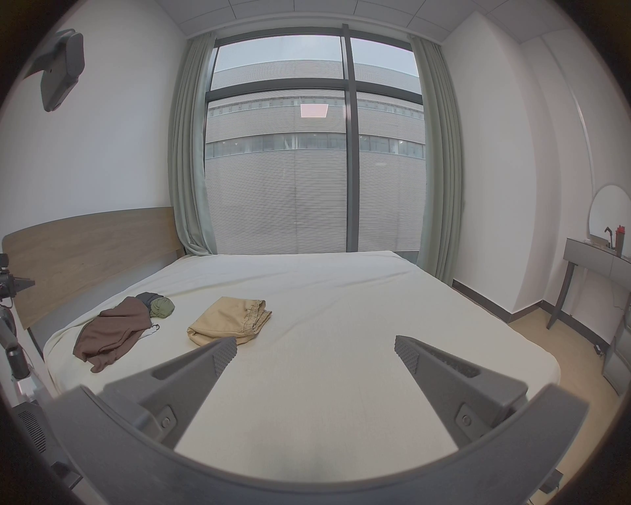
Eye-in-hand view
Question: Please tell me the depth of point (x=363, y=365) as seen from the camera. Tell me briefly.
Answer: Approximately 0.39 metres.

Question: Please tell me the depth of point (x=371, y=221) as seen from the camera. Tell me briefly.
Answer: Approximately 1.51 metres.

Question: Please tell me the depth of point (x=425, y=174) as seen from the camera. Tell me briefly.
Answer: Approximately 1.42 metres.

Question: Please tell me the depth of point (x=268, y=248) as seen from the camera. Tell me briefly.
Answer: Approximately 1.60 metres.

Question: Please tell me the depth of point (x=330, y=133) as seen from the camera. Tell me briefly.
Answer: Approximately 1.39 metres.

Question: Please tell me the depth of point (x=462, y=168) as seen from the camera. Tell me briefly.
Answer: Approximately 1.24 metres.

